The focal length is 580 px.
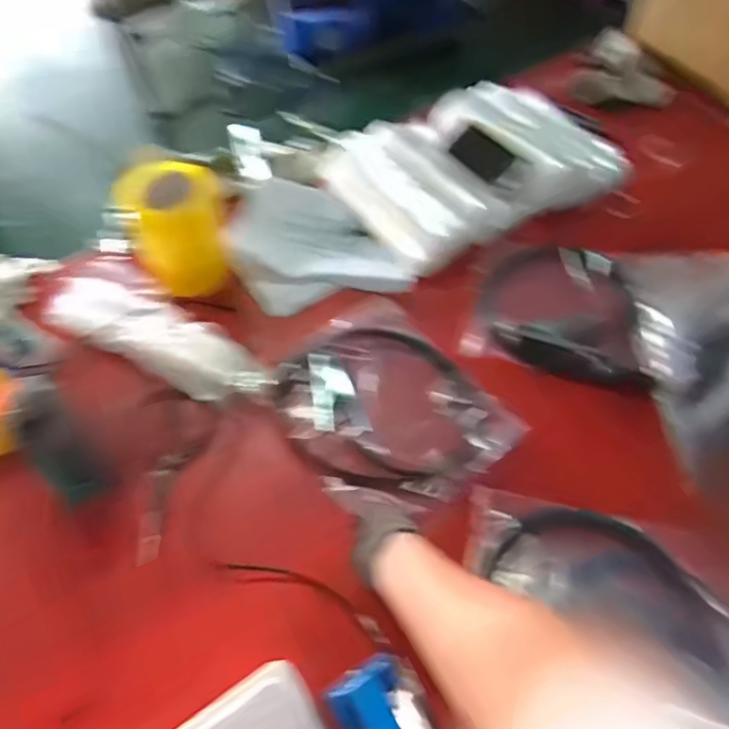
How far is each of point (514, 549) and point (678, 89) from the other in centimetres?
100.3

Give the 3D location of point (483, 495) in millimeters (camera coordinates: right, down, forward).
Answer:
(144, 157, 701)

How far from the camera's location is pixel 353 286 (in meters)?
0.911

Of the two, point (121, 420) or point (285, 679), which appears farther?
point (121, 420)

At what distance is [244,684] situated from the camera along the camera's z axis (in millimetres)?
540

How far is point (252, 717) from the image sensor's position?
517 millimetres

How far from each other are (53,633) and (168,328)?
378 millimetres

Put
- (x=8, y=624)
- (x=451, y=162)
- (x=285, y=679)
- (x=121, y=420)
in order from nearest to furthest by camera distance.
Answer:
1. (x=285, y=679)
2. (x=8, y=624)
3. (x=121, y=420)
4. (x=451, y=162)

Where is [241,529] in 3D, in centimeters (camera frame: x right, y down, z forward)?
(-14.5, 19.4, 68.6)

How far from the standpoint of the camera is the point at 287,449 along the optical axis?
2.327 ft

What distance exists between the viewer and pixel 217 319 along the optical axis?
2.739 ft

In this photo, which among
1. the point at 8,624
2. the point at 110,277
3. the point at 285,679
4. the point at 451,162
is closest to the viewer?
the point at 285,679

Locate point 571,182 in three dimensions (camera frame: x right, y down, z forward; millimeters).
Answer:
(379, -332, 1065)

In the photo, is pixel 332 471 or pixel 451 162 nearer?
pixel 332 471

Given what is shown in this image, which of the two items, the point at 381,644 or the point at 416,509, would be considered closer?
the point at 381,644

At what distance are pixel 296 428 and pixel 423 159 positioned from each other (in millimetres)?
536

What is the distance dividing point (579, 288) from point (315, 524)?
0.517 m

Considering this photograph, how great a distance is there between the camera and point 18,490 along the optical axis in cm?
63.4

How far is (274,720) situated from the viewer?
20.16 inches

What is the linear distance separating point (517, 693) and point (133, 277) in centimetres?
71.9

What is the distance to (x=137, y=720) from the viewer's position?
1.980 feet

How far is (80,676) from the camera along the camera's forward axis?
59.9 centimetres

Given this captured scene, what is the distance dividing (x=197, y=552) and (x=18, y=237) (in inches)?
54.89
